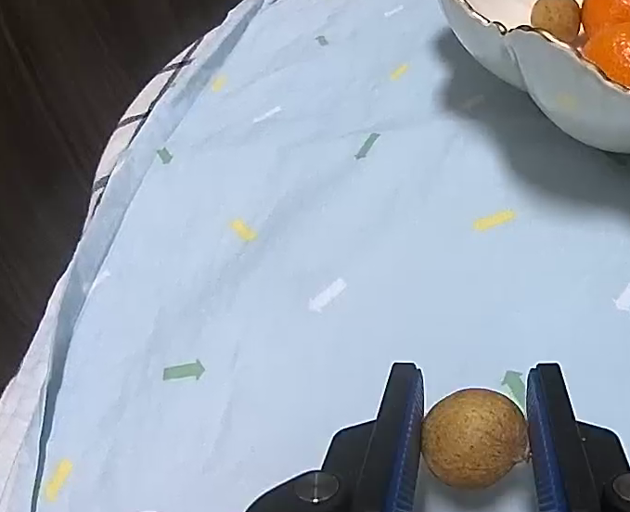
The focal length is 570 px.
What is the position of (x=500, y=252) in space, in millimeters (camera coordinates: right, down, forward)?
(60, -1, 180)

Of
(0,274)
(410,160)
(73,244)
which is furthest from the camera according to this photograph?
(73,244)

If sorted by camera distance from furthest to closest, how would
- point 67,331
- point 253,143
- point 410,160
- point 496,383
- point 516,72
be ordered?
point 253,143 > point 410,160 > point 67,331 > point 516,72 > point 496,383

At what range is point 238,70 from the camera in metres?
0.300

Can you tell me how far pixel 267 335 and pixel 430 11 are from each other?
0.221m

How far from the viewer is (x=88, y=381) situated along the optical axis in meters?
0.184

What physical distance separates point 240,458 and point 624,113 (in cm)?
14.8

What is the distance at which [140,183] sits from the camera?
246 mm

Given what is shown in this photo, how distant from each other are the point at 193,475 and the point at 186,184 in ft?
0.414

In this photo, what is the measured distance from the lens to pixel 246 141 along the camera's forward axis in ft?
0.825

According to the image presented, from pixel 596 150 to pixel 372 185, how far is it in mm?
89

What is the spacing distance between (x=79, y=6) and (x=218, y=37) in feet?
1.381

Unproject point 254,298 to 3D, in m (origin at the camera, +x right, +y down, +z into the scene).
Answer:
(-0.020, 0.014, 0.191)

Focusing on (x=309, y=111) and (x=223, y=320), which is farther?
(x=309, y=111)

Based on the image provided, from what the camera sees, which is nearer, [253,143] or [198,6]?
[253,143]

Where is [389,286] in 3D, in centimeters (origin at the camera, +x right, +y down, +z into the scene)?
(2.4, 1.0, 18.2)

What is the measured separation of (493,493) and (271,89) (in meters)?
0.217

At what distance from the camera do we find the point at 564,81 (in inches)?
5.83

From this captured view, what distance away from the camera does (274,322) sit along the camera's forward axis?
18.3 centimetres

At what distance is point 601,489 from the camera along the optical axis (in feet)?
0.228

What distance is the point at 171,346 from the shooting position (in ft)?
0.608

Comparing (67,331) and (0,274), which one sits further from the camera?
(0,274)

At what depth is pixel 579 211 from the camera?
18.3 cm
